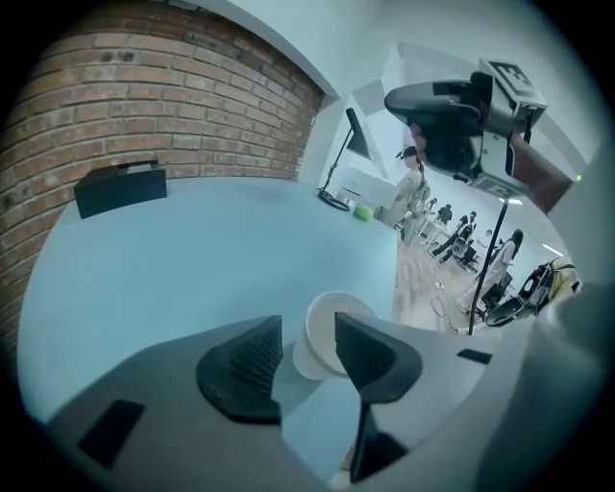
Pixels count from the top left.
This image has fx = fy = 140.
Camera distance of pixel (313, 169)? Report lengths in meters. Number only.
0.990
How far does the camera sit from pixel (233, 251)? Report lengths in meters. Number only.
0.248
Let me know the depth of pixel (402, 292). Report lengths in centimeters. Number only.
143.6
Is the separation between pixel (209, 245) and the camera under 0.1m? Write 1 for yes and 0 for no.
0
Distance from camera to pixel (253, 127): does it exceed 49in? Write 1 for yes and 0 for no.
0
